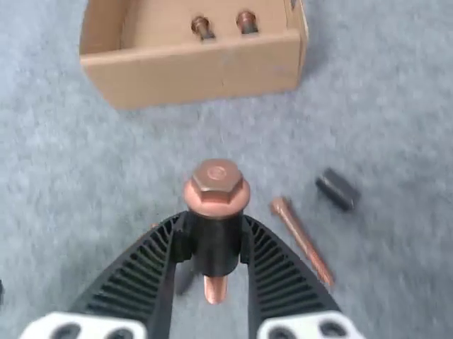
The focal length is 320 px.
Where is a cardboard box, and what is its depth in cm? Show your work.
Pixel: (190, 71)
Endpoints: (79, 54), (305, 54)
Span in pixels = 305 − 79 = 226 px
Actual span ≈ 19.5 cm
Depth = focal length × actual span ÷ span in pixels = 320 × 19.5 ÷ 226 = 27.6 cm
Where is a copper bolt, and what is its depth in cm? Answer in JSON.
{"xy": [216, 188], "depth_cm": 10.8}
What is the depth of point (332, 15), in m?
0.34
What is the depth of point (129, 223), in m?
0.28
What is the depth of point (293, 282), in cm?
9.4
